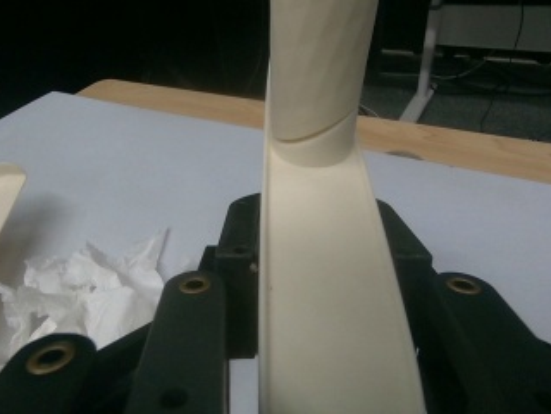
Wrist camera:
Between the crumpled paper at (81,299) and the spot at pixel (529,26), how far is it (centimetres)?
163.4

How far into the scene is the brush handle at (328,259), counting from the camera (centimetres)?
7.9

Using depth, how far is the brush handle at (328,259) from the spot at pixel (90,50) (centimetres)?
144.8

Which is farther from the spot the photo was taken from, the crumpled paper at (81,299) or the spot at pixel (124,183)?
spot at pixel (124,183)

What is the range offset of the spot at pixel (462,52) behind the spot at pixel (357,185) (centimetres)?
176.8

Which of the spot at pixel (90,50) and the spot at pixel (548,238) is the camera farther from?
spot at pixel (90,50)

